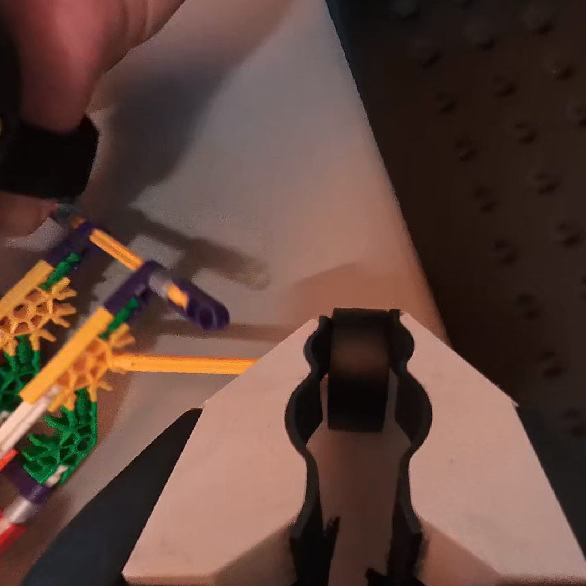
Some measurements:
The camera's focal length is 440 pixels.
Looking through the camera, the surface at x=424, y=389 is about 3.7 inches away.
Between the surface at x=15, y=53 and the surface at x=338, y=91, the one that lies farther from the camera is the surface at x=338, y=91.
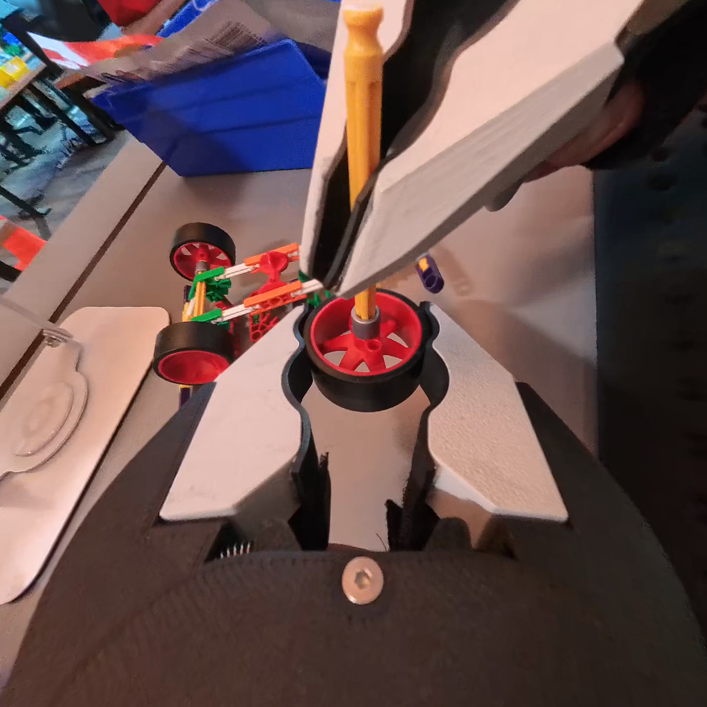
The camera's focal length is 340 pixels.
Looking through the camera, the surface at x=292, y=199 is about 12.6 inches away.
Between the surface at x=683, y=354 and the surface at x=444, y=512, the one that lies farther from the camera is the surface at x=683, y=354.
